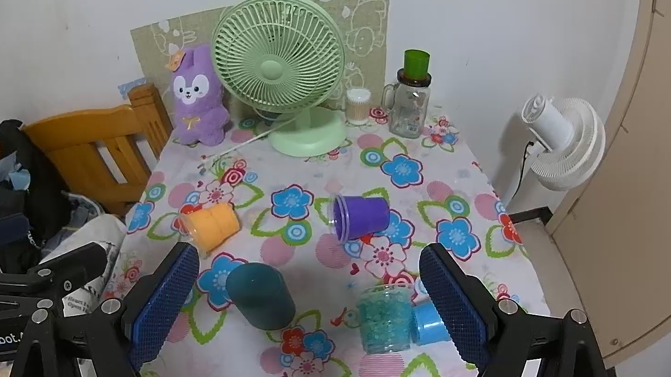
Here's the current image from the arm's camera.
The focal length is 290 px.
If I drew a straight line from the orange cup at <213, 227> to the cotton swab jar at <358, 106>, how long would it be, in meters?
0.405m.
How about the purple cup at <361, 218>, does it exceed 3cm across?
Yes.
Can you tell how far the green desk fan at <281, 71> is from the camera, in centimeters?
41.9cm.
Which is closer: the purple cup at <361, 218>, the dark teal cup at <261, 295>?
The dark teal cup.
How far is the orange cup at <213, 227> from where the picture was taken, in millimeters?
407mm.
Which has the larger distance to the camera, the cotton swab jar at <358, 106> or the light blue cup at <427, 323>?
The cotton swab jar.
